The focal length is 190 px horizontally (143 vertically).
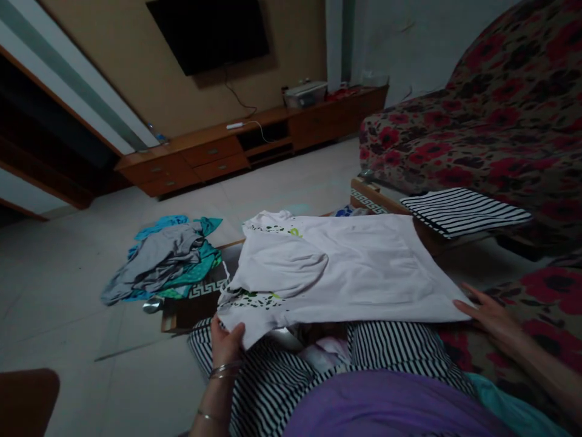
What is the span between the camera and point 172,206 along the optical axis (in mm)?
1839

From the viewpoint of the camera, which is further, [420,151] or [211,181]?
[211,181]

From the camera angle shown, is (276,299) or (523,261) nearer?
(276,299)

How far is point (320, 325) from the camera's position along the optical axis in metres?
0.68

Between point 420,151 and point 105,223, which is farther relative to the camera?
point 105,223

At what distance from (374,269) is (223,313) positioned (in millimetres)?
400

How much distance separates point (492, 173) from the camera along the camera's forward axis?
0.79 metres

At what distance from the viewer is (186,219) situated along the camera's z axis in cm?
79.7

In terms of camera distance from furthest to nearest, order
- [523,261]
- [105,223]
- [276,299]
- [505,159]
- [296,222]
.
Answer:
[105,223] > [523,261] > [505,159] > [296,222] > [276,299]

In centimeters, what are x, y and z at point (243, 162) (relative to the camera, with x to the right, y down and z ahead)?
(-45.9, -71.5, 182.7)

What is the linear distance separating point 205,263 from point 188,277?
0.07 m

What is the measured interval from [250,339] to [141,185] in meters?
2.02

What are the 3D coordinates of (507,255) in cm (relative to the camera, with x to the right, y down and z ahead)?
(94.9, 21.7, 88.8)

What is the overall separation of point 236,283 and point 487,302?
0.53 meters

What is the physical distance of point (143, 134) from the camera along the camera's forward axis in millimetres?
1600

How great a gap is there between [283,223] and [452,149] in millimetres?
873

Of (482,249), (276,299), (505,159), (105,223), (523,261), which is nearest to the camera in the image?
(276,299)

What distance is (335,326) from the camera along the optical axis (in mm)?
674

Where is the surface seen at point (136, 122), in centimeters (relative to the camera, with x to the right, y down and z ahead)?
(-128.3, -104.7, 152.1)

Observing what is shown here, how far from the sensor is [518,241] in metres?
0.87

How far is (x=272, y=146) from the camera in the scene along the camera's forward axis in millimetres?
1813

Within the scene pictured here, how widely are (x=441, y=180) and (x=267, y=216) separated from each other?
0.87 meters

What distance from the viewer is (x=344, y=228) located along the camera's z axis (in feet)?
1.97
